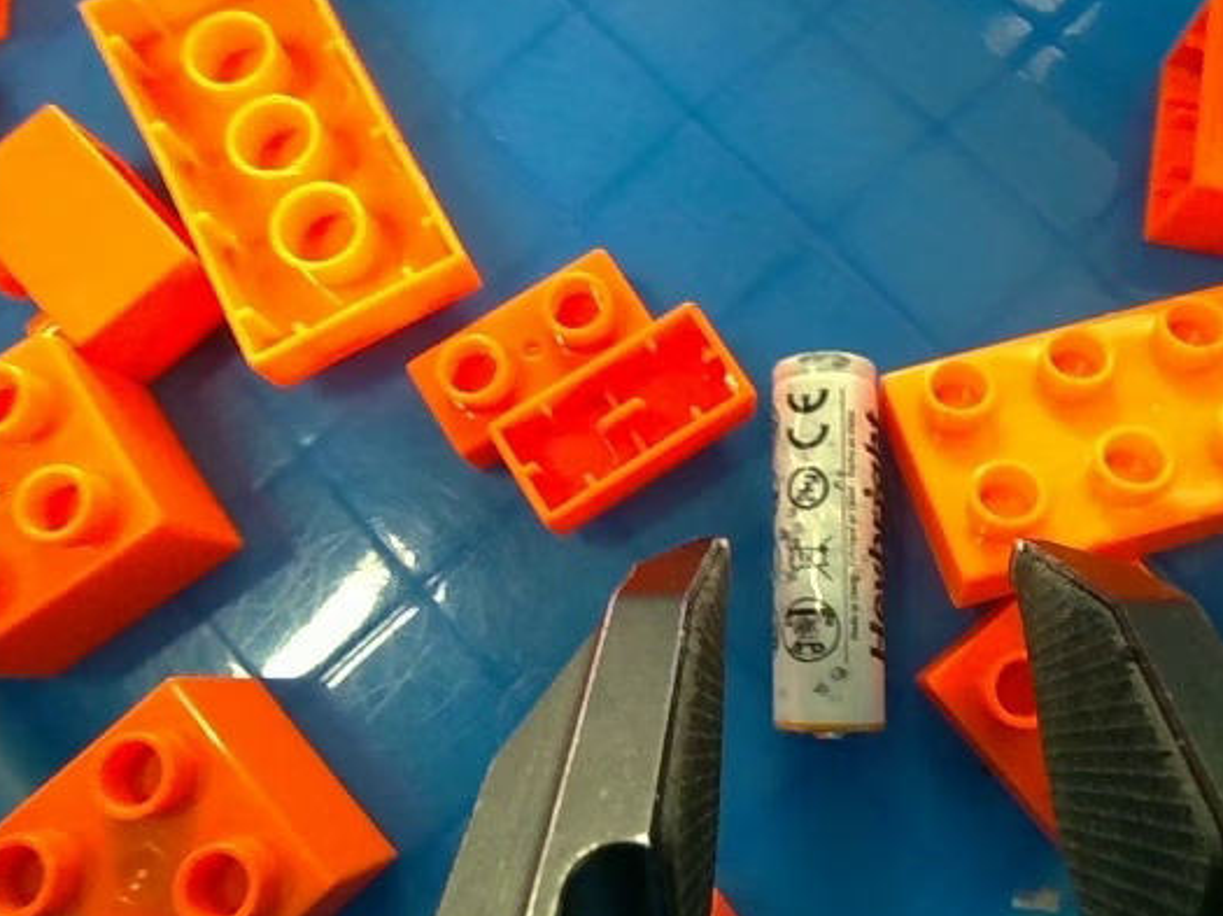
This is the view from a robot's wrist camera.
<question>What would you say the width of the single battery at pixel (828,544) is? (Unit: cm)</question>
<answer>1.3 cm</answer>
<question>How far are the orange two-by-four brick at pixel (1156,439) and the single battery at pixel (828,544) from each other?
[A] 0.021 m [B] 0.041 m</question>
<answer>B</answer>
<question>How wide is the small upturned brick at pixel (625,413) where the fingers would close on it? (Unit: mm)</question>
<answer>17 mm</answer>
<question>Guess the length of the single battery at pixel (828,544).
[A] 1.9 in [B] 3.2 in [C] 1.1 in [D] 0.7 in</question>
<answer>A</answer>
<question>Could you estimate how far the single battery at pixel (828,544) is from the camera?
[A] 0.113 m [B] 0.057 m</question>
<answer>A</answer>
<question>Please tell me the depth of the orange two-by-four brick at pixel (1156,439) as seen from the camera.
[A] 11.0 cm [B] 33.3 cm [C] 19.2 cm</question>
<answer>A</answer>
